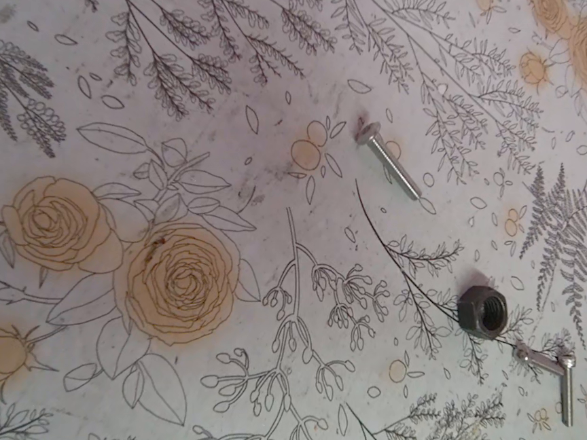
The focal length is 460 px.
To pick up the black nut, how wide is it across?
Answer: around 2.4 centimeters
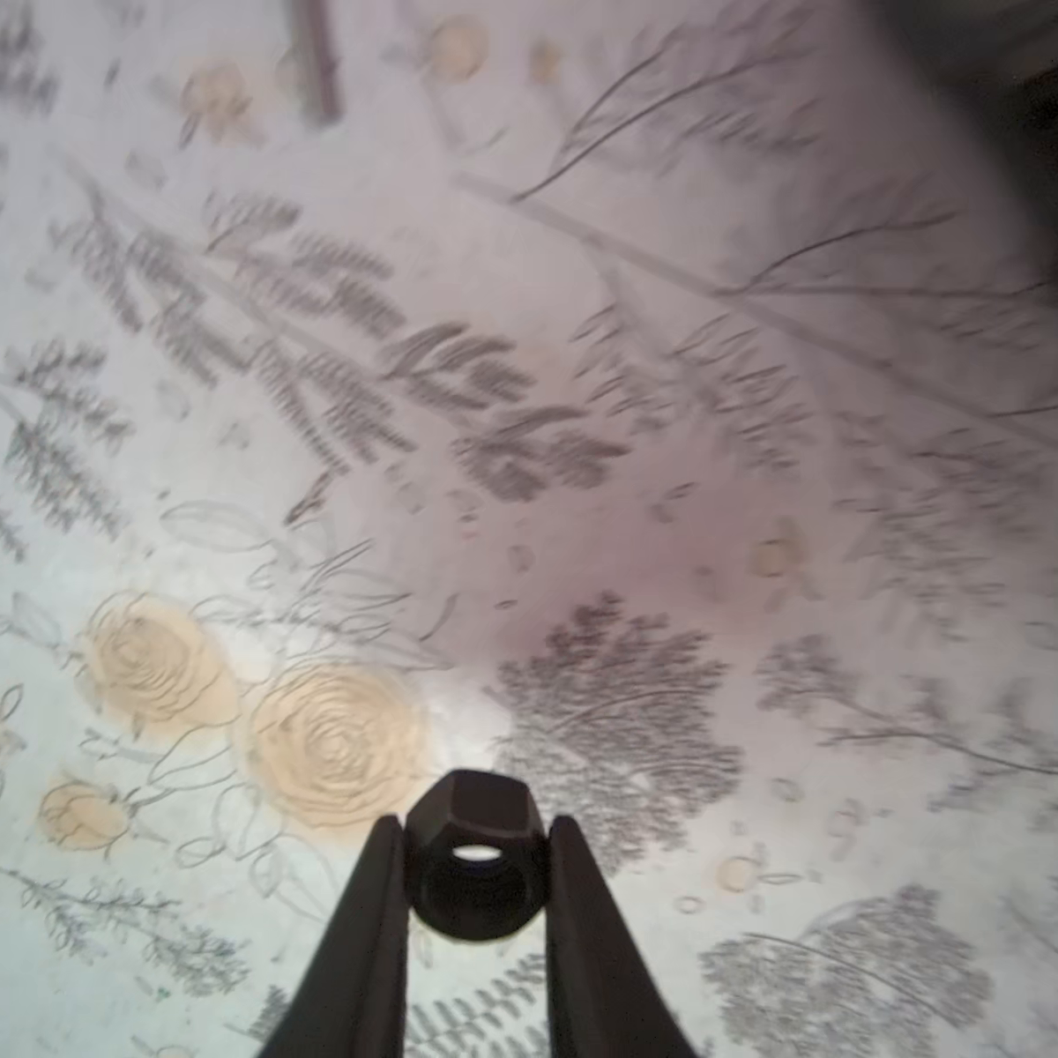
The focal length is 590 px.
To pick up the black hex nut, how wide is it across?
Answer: around 2.0 centimeters
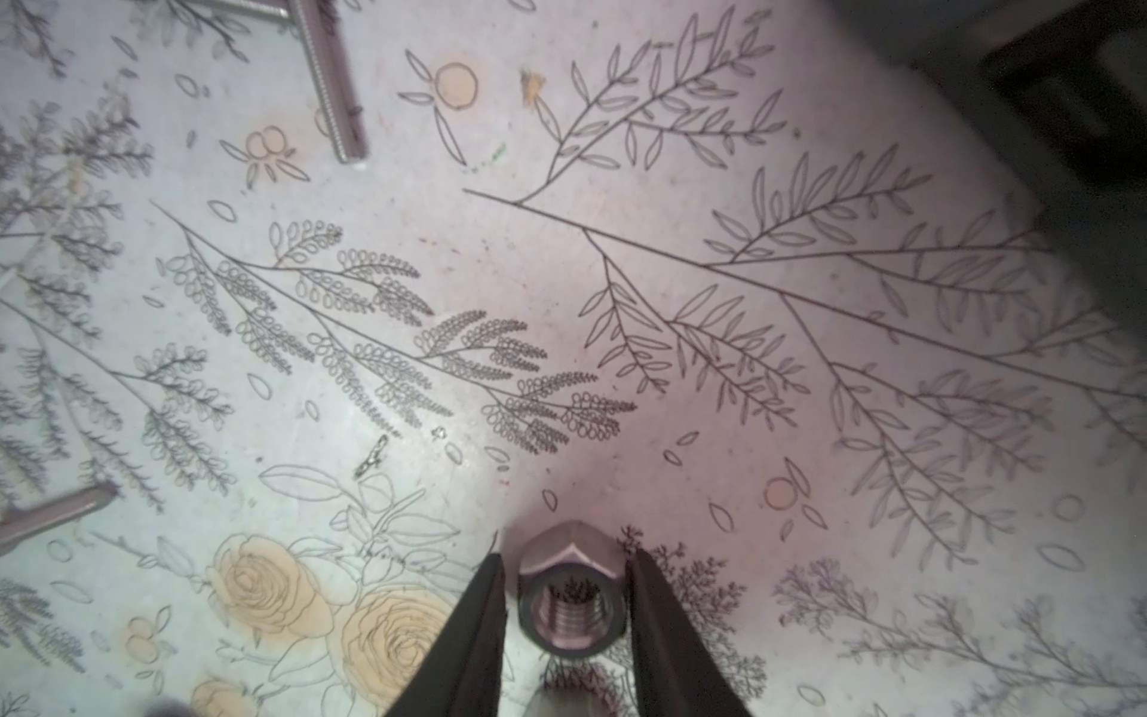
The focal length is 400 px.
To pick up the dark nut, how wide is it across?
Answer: around 2.4 centimeters
